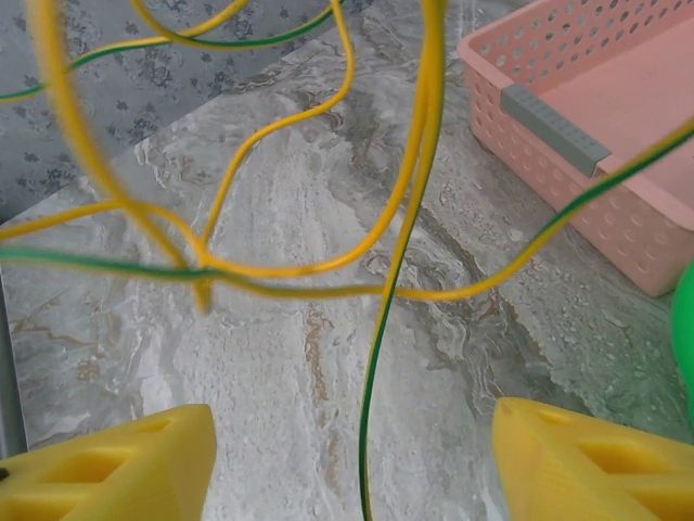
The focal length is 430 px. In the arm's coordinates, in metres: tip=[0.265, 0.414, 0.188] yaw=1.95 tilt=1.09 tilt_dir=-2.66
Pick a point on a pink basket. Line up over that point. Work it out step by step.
Pink basket: pixel (579, 81)
Spot straight below the gripper: (418, 509)
Gap right in the image ≈ 0.178 m
Gap up in the image ≈ 0.312 m
Image right, in the arm's axes = (cos(yaw), sin(yaw)) = (cos(1.95), sin(1.95)) = (-0.370, 0.929)
Image up, in the arm's axes = (-sin(yaw), cos(yaw)) = (-0.929, -0.370)
Move = gap right × image right + gap up × image up = 0.178 × (-0.370, 0.929) + 0.312 × (-0.929, -0.370) = (-0.356, 0.050) m
New position = tip + move = (0.265, 0.414) + (-0.356, 0.050) = (-0.091, 0.464) m
Length of the move = √((-0.356)² + 0.050²) = 0.359 m
Lined up to begin with (within 0.02 m)? 0.359 ≥ 0.02, so no
